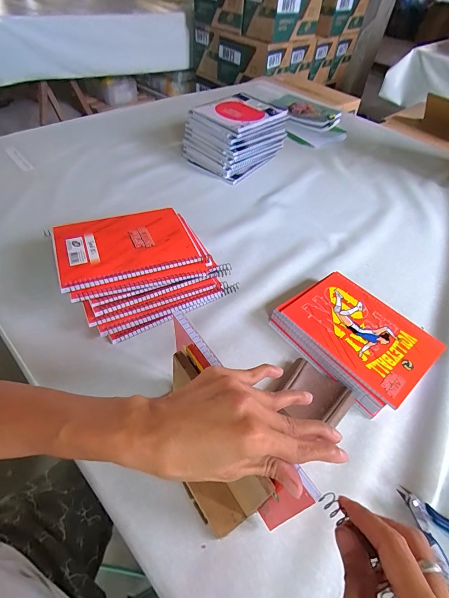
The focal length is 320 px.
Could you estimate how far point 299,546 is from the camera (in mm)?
329

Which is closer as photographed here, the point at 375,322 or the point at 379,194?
the point at 375,322

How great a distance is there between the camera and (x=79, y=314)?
0.488m

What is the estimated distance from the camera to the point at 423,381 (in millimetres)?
462

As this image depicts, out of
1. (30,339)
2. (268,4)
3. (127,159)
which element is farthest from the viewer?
(268,4)

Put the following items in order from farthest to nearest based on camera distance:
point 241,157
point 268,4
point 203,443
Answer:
point 268,4
point 241,157
point 203,443

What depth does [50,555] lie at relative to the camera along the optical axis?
0.421 meters

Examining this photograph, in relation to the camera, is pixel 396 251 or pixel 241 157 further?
pixel 241 157

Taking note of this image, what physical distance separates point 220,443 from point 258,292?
1.245 feet

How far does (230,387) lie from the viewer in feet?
0.759

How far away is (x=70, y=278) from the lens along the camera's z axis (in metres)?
0.440

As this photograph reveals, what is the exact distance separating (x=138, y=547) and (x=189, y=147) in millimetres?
827

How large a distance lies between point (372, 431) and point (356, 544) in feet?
0.781

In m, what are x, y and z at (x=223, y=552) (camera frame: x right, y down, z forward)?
(-0.001, 0.254, 0.321)

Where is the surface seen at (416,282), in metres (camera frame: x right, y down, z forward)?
(0.369, -0.031, 0.617)

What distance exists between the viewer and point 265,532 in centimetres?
33.6

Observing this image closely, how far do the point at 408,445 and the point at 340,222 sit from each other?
0.483 m

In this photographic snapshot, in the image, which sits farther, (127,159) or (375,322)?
(127,159)

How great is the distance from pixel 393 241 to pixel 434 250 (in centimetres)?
8.6

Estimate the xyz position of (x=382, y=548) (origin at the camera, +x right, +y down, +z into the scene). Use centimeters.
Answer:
(9.2, 14.6, 18.8)

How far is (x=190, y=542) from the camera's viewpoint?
1.066 ft

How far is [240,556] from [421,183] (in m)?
0.971

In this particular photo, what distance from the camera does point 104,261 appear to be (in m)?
0.465
